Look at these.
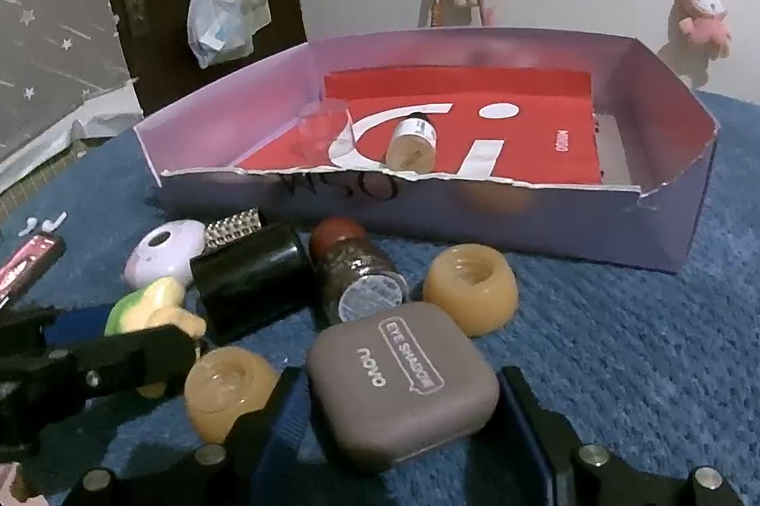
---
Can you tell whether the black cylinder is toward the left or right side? left
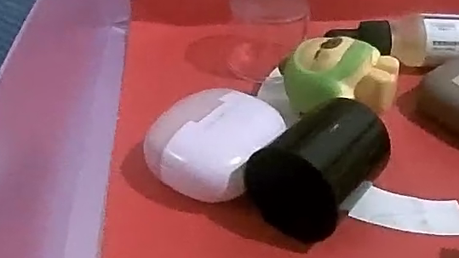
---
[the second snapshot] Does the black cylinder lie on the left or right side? right
